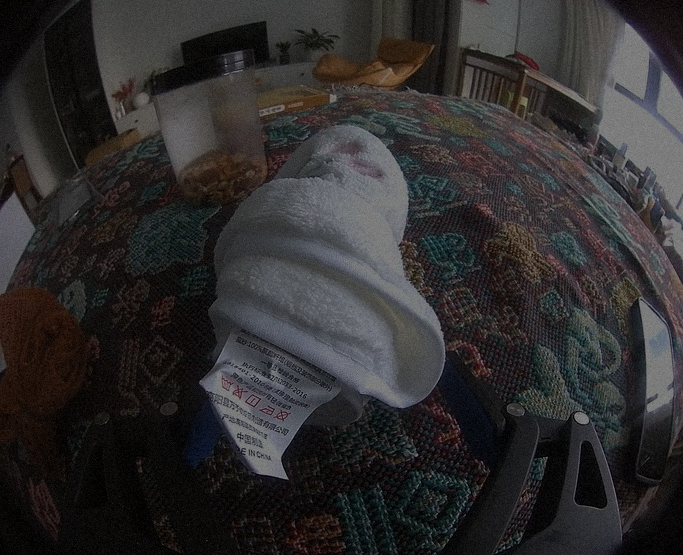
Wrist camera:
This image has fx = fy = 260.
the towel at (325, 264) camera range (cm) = 6.7
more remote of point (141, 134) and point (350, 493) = point (141, 134)
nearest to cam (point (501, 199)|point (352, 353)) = point (352, 353)
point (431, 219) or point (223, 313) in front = point (223, 313)
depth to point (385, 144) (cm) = 25.3
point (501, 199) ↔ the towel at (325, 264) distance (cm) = 20.7
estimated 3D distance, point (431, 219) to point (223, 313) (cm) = 15.2
